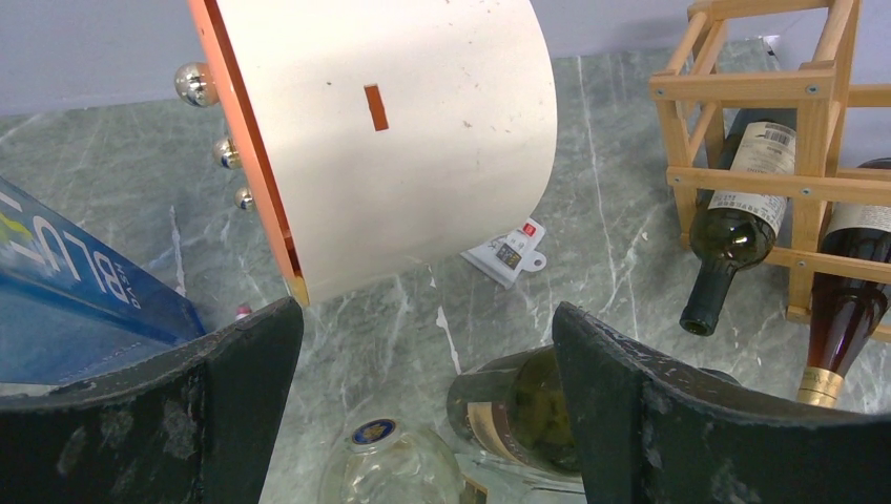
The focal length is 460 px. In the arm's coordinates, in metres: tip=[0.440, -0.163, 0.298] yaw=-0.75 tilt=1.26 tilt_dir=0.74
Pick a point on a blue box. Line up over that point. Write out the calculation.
Blue box: at (94, 317)
Going straight down, the gripper lands at: (367, 382)
Offset right in the image ~ -0.140 m
Offset up in the image ~ 0.009 m
Image right, in the arm's axes = (cos(yaw), sin(yaw)) = (cos(-0.75), sin(-0.75)) = (0.732, -0.682)
Image up, in the arm's axes = (-sin(yaw), cos(yaw)) = (0.682, 0.732)
Move = offset right * image right + offset up * image up = -0.140 * (0.732, -0.682) + 0.009 * (0.682, 0.732) = (-0.096, 0.102) m
Goal = tip + move = (0.440, -0.163) + (-0.096, 0.102) = (0.344, -0.061) m
Length of the move = sqrt((-0.096)**2 + 0.102**2) = 0.140 m
Lined up before moving (within 0.02 m)? 0.140 >= 0.02, so no
